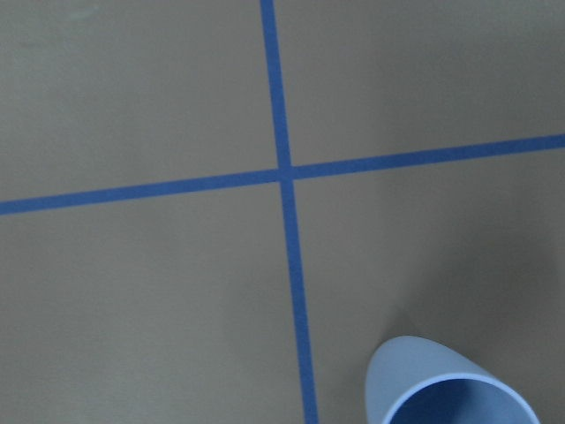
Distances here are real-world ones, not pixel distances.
From the spot at 515,261 to the spot at 70,15 it is 37.9 centimetres.
The depth of the spot at 346,272 is 30.1 centimetres.
From the viewpoint of this photo, the spot at 226,203 is 30.5 centimetres away.
The camera depth at the spot at 70,15 is 31.2 centimetres.
The distance separating the spot at 346,272 and the spot at 367,332 is roughly 4.6 centimetres.
From where the picture was taken, the spot at 515,261 is about 29.6 centimetres away.
